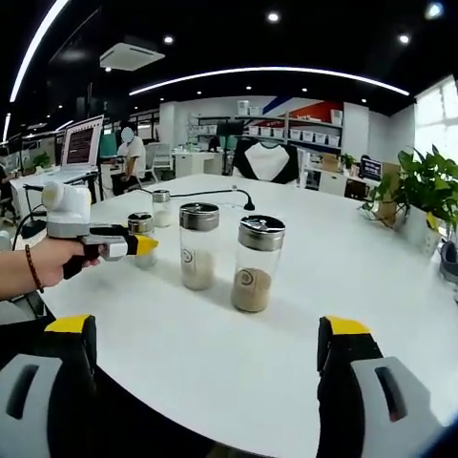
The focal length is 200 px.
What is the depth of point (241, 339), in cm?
21.1
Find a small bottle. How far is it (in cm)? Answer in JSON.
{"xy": [260, 233], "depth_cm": 20.5}
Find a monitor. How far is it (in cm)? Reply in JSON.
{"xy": [82, 137], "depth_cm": 73.0}
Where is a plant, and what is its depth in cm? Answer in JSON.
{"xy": [347, 159], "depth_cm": 239.3}
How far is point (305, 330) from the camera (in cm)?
21.4
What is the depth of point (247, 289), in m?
0.24
